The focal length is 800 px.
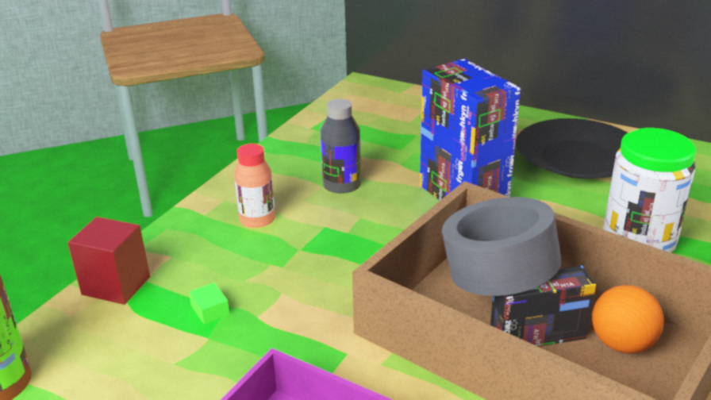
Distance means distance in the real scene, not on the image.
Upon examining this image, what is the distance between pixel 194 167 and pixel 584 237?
2.06 metres

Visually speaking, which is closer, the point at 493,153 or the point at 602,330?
the point at 602,330

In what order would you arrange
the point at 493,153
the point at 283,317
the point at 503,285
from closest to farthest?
the point at 503,285 < the point at 283,317 < the point at 493,153

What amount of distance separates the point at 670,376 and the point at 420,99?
62.2 cm

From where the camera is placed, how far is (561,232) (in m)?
0.81

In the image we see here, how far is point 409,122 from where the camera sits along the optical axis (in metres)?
1.16

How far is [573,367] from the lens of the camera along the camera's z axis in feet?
2.06

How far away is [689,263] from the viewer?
74.0 centimetres

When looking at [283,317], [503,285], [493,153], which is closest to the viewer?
[503,285]

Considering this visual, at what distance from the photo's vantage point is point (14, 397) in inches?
28.14

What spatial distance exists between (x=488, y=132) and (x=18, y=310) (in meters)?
1.62

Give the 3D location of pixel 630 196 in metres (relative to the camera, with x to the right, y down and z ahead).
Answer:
(0.288, -0.004, 0.838)

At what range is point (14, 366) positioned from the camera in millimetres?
706

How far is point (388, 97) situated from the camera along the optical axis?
123.3cm

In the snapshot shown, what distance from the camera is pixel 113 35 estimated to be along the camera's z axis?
8.130 ft

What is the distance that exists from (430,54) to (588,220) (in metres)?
0.42

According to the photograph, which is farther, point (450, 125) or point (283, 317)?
point (450, 125)

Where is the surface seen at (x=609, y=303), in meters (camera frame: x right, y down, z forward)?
(0.229, 0.093, 0.722)

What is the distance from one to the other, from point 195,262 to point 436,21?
550mm

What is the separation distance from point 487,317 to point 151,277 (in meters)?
0.36

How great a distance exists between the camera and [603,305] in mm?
726

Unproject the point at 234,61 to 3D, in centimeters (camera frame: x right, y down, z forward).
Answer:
(-34.6, -39.6, 229.0)
